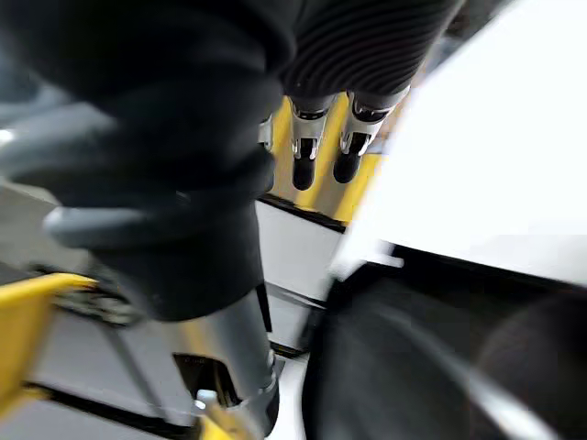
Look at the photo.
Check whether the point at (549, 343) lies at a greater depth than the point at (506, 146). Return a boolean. false
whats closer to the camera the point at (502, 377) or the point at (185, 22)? Should be the point at (185, 22).
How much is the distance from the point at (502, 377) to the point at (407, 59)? My estimate is 10.3 cm.
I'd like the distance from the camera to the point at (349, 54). Depth: 6.1 cm.
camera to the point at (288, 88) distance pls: It's about 7.2 cm away.
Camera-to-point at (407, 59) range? It's about 6.7 cm away.
